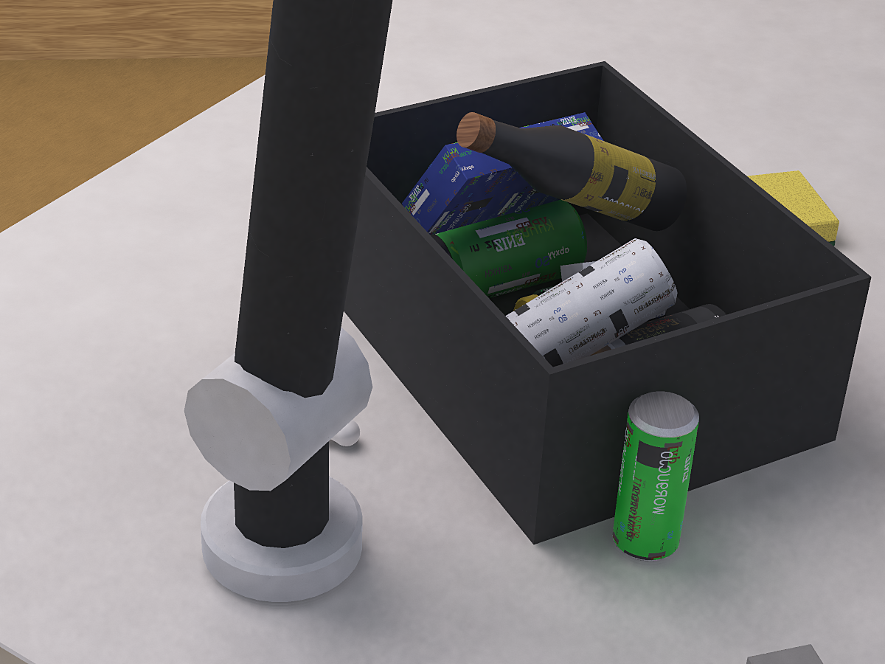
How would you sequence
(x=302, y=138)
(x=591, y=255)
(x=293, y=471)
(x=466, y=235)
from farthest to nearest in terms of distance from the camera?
(x=591, y=255) → (x=466, y=235) → (x=293, y=471) → (x=302, y=138)

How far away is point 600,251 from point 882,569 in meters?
0.473

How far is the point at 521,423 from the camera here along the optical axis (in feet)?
4.511

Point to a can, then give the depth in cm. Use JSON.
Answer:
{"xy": [655, 475], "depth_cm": 134.4}

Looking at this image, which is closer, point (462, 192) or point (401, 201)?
point (462, 192)

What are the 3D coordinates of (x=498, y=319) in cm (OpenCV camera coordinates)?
(4.3, -0.9, 136.5)

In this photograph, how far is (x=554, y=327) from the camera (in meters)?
1.474

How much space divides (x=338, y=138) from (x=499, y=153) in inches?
15.18

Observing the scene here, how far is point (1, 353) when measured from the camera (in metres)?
1.584

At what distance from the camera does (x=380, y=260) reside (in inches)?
60.81

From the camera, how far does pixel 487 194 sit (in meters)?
1.565

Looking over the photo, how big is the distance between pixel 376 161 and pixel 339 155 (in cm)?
51.0

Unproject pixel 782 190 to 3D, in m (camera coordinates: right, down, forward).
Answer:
(0.342, -0.142, 1.798)

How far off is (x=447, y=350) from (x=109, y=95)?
253.6 cm

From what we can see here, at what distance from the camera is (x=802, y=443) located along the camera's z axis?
150.9cm

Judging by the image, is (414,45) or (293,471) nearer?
(293,471)

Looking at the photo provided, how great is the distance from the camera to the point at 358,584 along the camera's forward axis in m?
1.368

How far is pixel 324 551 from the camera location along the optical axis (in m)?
1.345
